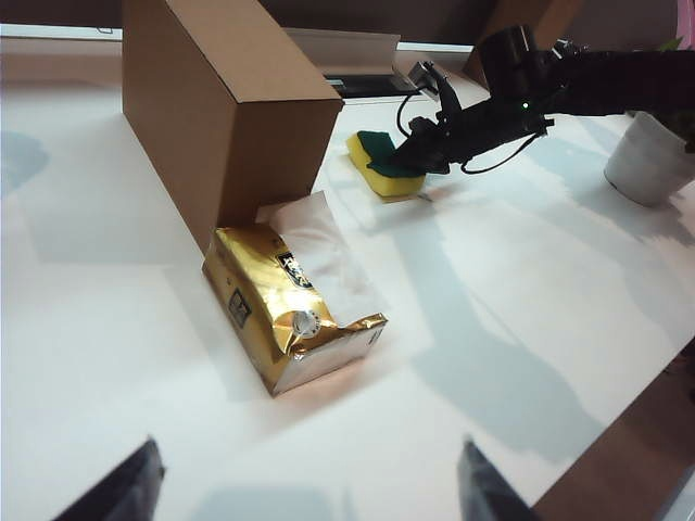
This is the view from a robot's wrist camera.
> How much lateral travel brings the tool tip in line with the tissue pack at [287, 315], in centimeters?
4.6 centimeters left
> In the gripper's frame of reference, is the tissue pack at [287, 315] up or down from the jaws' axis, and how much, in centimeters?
13.6 centimeters down
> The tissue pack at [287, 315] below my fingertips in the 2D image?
no
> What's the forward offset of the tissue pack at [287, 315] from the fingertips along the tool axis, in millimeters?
240 millimeters
